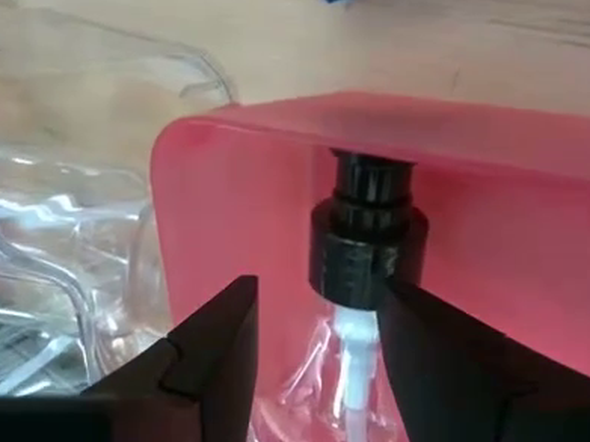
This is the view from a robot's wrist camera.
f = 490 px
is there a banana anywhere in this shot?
no, there's no banana in view.
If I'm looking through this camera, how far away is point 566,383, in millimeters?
62 mm
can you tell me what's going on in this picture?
dark gripper fingers are reaching into a pinkish-red bin toward a clear item with a black top and a white tube, with some clear plastic containers off to the left.
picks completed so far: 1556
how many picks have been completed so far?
1556 picks have been completed so far.
